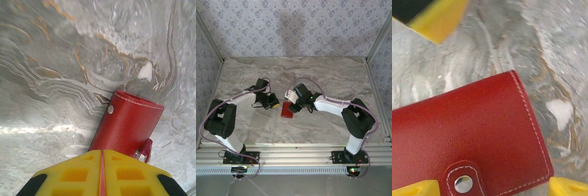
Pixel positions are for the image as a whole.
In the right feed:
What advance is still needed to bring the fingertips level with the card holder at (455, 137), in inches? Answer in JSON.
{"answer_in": 1.8}
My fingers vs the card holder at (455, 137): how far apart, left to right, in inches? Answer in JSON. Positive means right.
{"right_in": -0.9}
